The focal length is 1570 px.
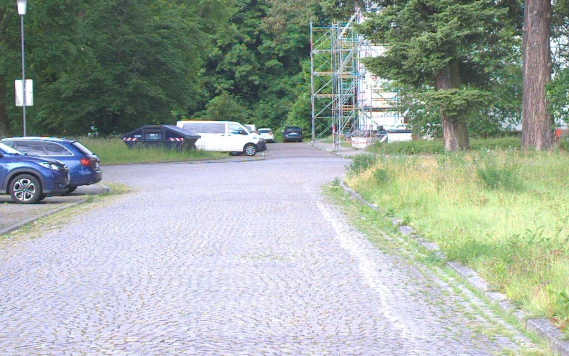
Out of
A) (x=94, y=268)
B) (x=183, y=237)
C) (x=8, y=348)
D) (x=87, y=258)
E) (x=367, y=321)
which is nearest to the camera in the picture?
(x=8, y=348)

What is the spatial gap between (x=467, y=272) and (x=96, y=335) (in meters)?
5.57

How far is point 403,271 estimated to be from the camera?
16.9 metres

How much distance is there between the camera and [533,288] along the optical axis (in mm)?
13719

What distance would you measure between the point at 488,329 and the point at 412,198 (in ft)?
52.0

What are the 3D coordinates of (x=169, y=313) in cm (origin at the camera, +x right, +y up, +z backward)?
(-95, -111, -1301)

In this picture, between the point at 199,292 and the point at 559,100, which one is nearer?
the point at 199,292

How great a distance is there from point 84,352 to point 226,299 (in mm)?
3195

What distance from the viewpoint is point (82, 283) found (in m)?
15.8

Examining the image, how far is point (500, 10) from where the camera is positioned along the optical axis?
150 ft

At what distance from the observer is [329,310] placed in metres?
13.4

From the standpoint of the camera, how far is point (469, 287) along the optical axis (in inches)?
605

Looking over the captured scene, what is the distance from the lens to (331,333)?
11.9 meters

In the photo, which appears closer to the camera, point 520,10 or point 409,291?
point 409,291

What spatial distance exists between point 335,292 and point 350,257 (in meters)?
3.90

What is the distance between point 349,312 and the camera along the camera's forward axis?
13.1 meters

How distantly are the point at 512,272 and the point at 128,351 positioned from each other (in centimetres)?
417

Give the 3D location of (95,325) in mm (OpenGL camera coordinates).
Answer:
(-1487, -1150, -12346)

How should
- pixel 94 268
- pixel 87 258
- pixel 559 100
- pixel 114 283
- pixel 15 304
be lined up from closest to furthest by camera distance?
pixel 15 304, pixel 114 283, pixel 94 268, pixel 87 258, pixel 559 100

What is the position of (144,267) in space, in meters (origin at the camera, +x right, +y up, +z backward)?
(-1.57, -1.00, -17.55)

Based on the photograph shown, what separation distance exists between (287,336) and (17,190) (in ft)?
76.2

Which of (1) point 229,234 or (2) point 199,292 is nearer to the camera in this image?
(2) point 199,292

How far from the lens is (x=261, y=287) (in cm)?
1518
